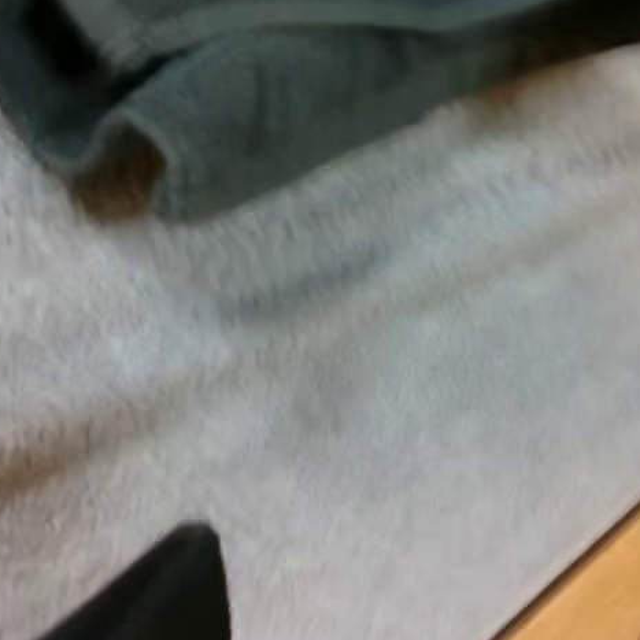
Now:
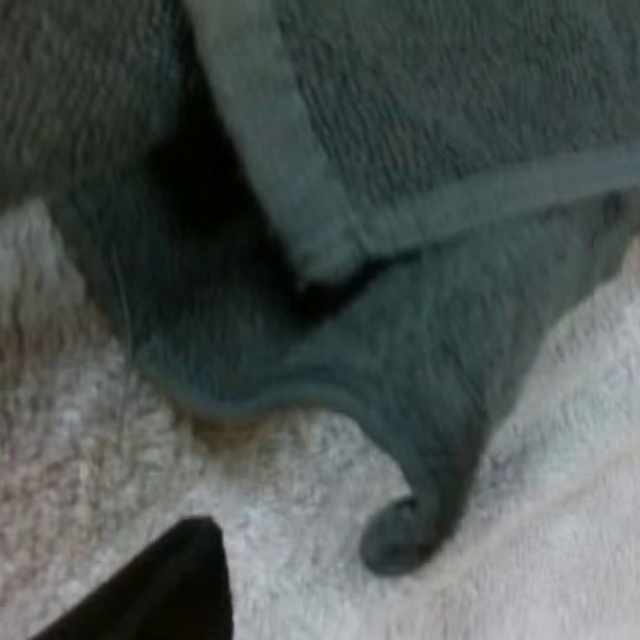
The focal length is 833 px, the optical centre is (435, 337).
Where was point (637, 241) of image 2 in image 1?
[458, 105]
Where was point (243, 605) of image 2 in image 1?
[140, 326]
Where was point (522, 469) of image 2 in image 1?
[371, 268]
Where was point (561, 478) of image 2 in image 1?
[410, 280]
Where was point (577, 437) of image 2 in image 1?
[421, 250]
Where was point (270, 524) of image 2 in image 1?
[153, 275]
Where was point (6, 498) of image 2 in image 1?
out of view
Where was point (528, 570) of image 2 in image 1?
[390, 345]
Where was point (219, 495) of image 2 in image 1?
[111, 250]
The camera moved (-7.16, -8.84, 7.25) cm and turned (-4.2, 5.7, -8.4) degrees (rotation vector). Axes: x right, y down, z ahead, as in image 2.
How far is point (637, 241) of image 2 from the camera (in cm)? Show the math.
Match in image 1: (458, 105)
Lens distortion: small
Corrected for the turn = (458, 105) rotated by (4.2, -5.7, 8.4) degrees = (414, 38)
Disparity in x = 414 - 637 = -223 px
Pixels from centre = 414 - 435 = -21 px
Depth = (focal length × move right - pixels from centre × move ahead) / disparity = (833 × (-7.16) - (-21) × 7.25) / (-223) = (-5964.28 - (-152.25)) / (-223) = -5812.03 / (-223) = 26.1 cm
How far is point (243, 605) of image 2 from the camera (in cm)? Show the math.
Match in image 1: (140, 326)
Lens distortion: small
Corrected for the turn = (140, 326) rotated by (4.2, -5.7, 8.4) degrees = (51, 212)
Disparity in y = 212 - 605 = -393 px
Pixels from centre = 212 - 337 = -125 px
Depth = (focal length × move down - pixels from centre × move ahead) / disparity = (833 × (-8.84) - (-125) × 7.25) / (-393) = (-7363.72 - (-906.25)) / (-393) = -6457.47 / (-393) = 16.4 cm
